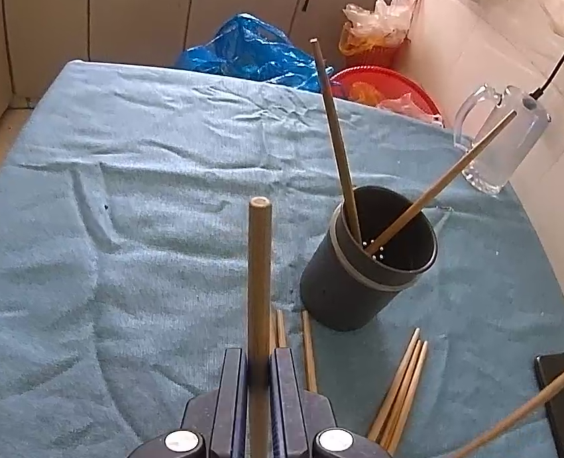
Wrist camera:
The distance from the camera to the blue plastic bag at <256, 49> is 85 cm.
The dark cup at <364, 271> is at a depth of 28 cm.
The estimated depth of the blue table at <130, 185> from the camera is 38 cm.
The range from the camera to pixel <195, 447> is 7 cm.
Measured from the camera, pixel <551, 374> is 36 cm away.
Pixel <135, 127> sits 44 cm from the camera.
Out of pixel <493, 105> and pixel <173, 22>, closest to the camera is pixel <493, 105>.
